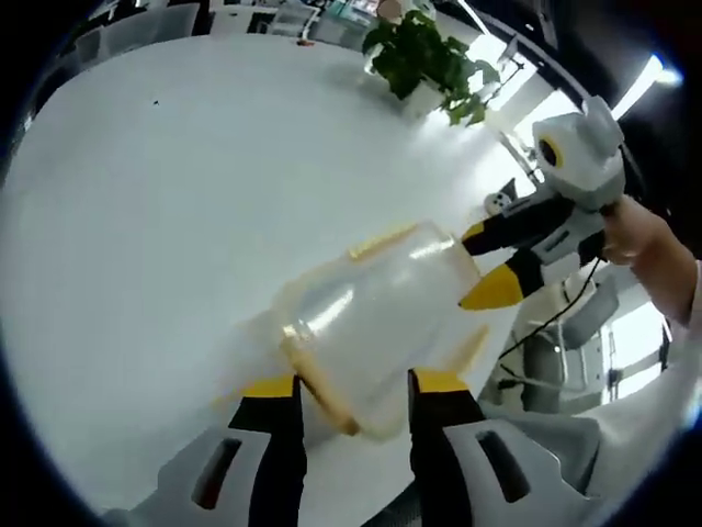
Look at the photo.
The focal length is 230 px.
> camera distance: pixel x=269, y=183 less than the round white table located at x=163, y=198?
no
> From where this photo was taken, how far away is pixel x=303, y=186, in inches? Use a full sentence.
Seen from the camera, pixel x=303, y=186 lies at a depth of 9.7 in.
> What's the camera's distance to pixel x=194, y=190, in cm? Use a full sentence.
Pixel x=194, y=190 appears at a camera distance of 18.1 cm.
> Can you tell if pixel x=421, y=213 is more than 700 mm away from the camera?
no
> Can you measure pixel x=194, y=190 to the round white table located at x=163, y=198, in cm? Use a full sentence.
A string stretched from pixel x=194, y=190 to the round white table located at x=163, y=198 would measure 3.5 cm.
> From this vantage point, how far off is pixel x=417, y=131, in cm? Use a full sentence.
Measured from the camera, pixel x=417, y=131 is 49.0 cm away.
